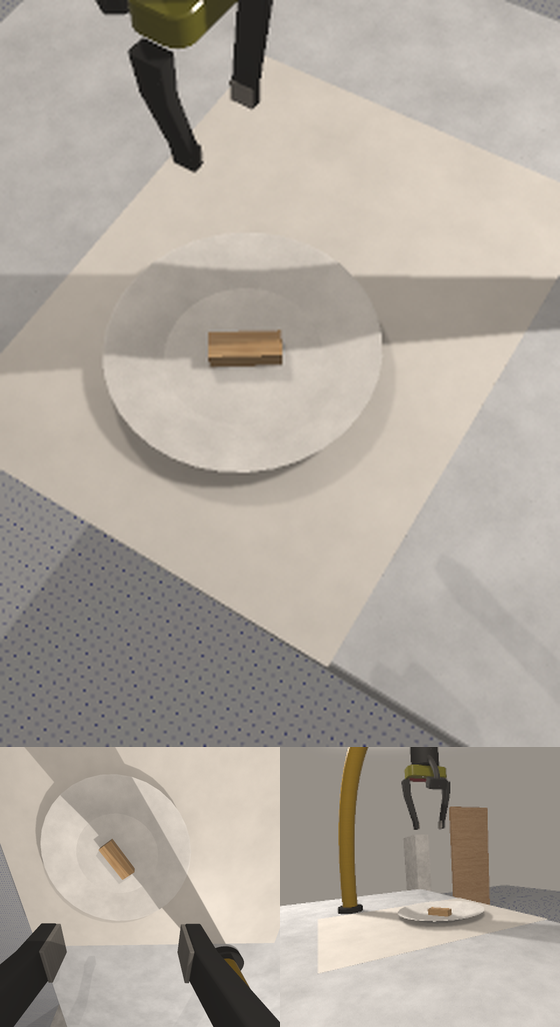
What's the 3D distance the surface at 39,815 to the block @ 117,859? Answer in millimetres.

151

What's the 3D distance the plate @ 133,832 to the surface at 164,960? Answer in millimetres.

320

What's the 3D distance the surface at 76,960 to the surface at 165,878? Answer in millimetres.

310

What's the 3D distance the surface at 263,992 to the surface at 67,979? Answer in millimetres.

535

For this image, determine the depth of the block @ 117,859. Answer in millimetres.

331

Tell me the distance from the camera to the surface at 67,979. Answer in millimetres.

506

